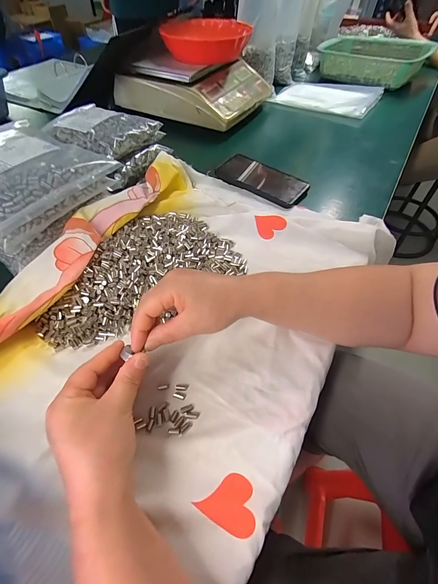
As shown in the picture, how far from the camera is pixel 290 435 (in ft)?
0.894

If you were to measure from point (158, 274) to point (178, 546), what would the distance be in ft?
0.883

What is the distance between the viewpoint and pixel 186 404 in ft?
0.944

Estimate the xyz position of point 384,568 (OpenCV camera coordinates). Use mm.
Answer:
(199, 335, 366)

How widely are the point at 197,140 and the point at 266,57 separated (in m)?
0.329

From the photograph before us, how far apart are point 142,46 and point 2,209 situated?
0.564 metres

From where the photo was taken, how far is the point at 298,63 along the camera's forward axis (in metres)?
0.960

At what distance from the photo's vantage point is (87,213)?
0.410 metres

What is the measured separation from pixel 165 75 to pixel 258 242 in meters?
0.466

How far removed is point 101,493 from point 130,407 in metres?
0.059

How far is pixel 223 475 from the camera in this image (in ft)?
0.824

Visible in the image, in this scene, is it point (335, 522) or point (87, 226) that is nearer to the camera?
point (87, 226)

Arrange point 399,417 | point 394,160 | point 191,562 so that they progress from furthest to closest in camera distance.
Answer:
point 394,160, point 399,417, point 191,562

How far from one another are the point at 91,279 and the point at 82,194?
0.440ft

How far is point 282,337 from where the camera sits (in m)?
0.339

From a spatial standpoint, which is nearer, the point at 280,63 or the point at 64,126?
the point at 64,126

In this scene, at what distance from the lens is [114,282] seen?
1.190 ft

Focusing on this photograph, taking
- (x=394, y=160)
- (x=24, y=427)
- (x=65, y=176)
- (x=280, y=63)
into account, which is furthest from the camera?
(x=280, y=63)

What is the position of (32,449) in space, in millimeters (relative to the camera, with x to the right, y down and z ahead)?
(-165, 139, 246)

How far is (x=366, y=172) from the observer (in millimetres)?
583

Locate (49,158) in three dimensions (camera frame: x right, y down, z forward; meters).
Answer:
(-0.227, -0.178, 0.375)

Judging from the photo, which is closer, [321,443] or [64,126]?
[64,126]

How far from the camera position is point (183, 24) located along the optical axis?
716 millimetres
